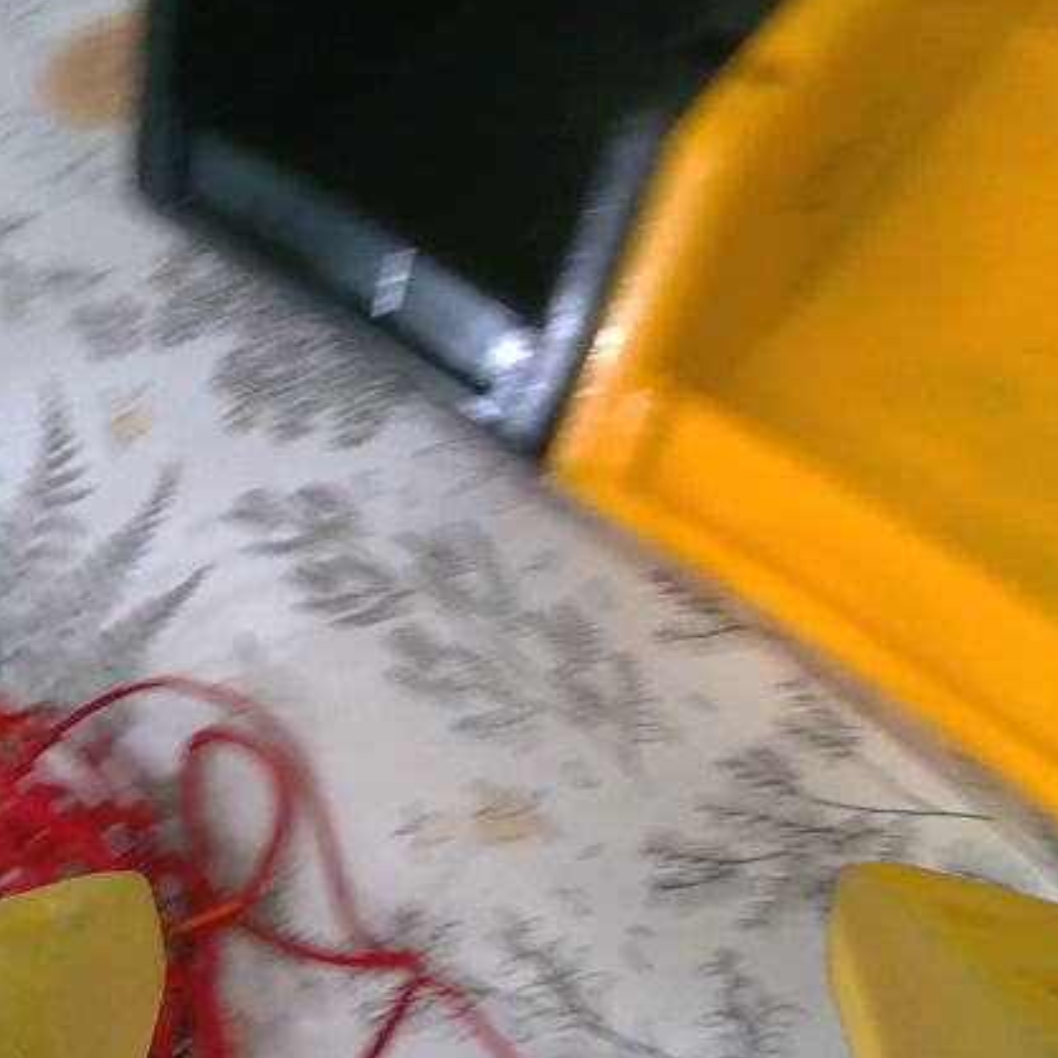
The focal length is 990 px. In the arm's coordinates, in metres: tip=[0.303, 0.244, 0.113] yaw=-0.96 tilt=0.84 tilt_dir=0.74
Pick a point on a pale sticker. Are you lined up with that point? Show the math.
Pale sticker: at (393, 282)
Spot straight below the gripper: (566, 928)
Gap right in the image ≈ -0.026 m
Gap up in the image ≈ 0.118 m
Image right, in the arm's axes = (cos(yaw), sin(yaw)) = (cos(-0.96), sin(-0.96)) = (0.574, -0.819)
Image up, in the arm's axes = (-sin(yaw), cos(yaw)) = (0.819, 0.574)
Move = gap right * image right + gap up * image up = -0.026 * (0.574, -0.819) + 0.118 * (0.819, 0.574) = (0.082, 0.089) m
Target = tip + move = (0.303, 0.244) + (0.082, 0.089) = (0.385, 0.333) m
Length of the move = sqrt(0.082^2 + 0.089^2) = 0.121 m
Lined up (within 0.02 m)? 0.121 >= 0.02, so no
